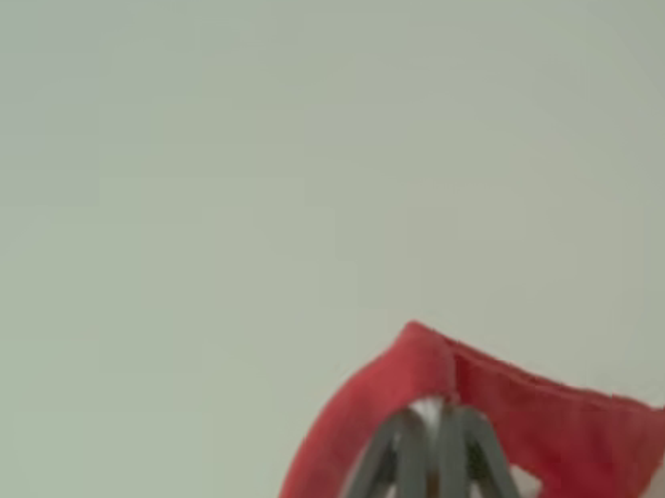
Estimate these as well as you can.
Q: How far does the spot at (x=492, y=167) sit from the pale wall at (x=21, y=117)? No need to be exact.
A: 30 centimeters
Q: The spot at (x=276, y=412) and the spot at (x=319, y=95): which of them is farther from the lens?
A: the spot at (x=276, y=412)
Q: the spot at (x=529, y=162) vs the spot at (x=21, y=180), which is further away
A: the spot at (x=21, y=180)
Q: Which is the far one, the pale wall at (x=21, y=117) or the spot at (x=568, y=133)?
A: the pale wall at (x=21, y=117)
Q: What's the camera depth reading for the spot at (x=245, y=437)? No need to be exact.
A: 59 centimeters
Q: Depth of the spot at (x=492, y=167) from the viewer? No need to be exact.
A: 45 centimeters
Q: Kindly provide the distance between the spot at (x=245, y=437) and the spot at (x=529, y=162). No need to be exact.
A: 30 centimeters
